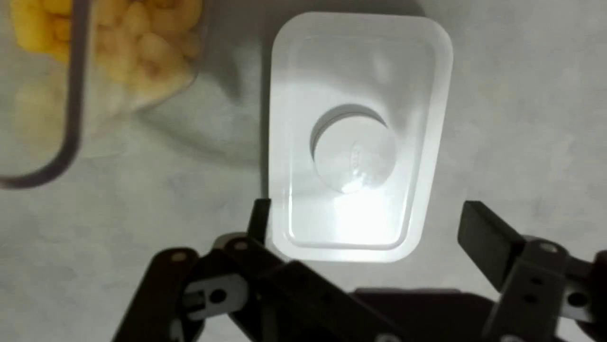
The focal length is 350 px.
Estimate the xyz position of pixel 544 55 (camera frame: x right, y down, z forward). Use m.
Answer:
(0.158, -0.077, 0.230)

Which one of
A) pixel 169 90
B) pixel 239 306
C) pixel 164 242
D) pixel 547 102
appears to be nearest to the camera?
pixel 239 306

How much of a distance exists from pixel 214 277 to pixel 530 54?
24.1 centimetres

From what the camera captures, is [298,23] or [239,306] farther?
[298,23]

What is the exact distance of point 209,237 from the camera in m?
0.28

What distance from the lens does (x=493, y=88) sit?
0.24 metres

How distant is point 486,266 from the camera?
13.8 centimetres

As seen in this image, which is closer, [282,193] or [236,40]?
[236,40]

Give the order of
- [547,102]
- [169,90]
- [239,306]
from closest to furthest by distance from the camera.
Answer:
1. [239,306]
2. [169,90]
3. [547,102]

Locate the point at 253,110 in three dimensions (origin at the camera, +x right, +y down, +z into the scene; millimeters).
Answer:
(-35, -43, 239)

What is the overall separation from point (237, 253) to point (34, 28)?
0.584 ft

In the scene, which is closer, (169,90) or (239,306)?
(239,306)

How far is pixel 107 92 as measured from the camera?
8.63 inches

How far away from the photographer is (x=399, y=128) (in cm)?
24.6

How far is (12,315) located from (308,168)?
0.948ft

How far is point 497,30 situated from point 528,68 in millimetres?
35

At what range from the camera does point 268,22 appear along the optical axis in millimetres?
218

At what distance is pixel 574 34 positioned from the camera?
226 mm

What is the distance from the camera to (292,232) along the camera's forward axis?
274 mm

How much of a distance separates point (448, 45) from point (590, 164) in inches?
5.76

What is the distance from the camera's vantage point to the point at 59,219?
0.880ft

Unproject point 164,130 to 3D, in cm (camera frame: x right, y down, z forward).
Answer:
(-9.8, -3.0, 24.3)

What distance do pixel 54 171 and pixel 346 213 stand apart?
218 millimetres
